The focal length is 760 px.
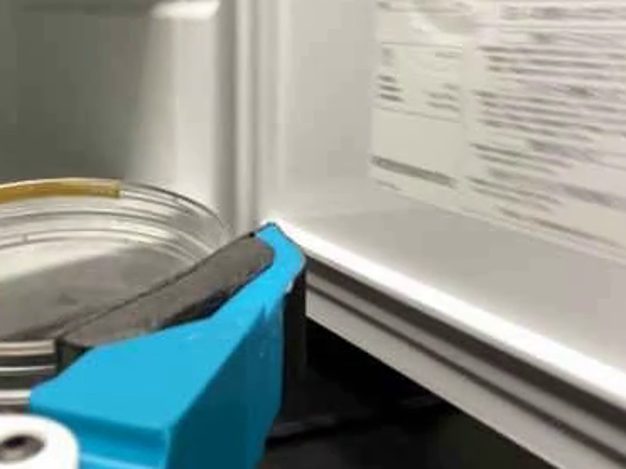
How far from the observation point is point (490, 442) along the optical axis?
390 millimetres

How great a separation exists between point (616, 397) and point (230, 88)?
0.283 meters

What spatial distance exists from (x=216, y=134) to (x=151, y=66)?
7.6cm

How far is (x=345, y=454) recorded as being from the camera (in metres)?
0.379

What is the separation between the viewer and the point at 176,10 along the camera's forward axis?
0.461 meters

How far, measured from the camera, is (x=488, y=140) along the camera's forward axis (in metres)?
0.299

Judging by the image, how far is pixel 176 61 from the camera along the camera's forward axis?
0.474m

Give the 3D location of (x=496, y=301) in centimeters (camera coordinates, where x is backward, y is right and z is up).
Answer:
(-31.3, 7.3, -2.6)

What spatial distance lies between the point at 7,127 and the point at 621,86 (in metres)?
0.540

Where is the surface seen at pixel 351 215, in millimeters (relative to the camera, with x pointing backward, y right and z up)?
(-395, 20, 10)

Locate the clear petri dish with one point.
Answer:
(29, 260)

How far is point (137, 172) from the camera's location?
1.784 ft

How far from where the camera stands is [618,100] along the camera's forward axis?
0.808ft

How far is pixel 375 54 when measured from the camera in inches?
13.72

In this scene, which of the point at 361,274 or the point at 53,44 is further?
the point at 53,44

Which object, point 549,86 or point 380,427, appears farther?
point 380,427

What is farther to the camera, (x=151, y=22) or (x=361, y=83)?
(x=151, y=22)

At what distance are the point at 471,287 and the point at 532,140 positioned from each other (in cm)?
7.4
